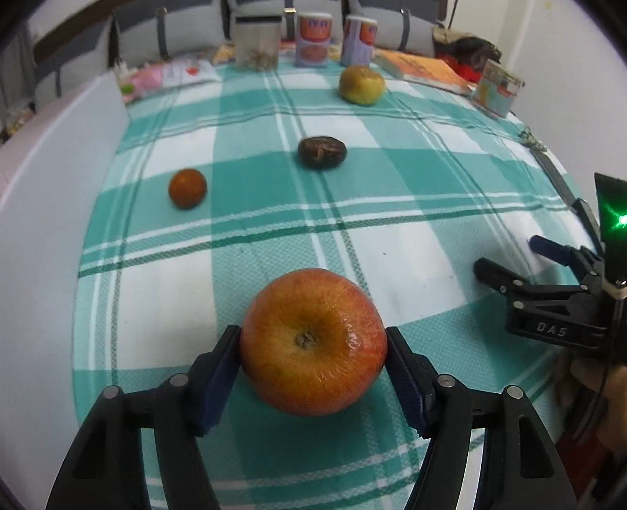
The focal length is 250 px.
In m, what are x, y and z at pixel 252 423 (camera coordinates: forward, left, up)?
(0.109, 0.032, -0.088)

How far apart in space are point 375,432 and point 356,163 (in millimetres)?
213

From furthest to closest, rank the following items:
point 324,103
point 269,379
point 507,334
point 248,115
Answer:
point 324,103, point 248,115, point 507,334, point 269,379

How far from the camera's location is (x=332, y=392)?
81 millimetres

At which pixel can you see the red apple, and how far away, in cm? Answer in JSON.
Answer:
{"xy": [313, 341], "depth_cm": 8.9}

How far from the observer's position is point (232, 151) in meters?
0.222

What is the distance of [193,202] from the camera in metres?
0.174

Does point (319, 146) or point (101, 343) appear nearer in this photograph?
point (101, 343)

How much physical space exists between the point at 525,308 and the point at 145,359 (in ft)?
0.771

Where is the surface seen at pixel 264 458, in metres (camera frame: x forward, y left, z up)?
(0.098, 0.025, -0.106)

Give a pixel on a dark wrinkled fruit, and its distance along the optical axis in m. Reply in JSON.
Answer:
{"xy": [321, 152], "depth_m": 0.195}

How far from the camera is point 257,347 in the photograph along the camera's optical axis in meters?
0.087

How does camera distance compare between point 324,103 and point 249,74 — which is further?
point 249,74

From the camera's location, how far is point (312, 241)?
0.172 meters

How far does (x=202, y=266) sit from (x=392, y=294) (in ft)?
0.411

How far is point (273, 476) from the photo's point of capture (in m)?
0.093

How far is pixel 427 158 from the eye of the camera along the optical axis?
0.244 metres

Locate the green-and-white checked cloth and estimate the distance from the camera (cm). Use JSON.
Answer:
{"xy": [416, 190], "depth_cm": 21.2}

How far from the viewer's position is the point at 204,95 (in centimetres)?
30.4

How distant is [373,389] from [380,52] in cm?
63.1

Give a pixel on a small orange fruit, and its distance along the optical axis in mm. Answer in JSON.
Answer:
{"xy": [187, 188], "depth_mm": 166}
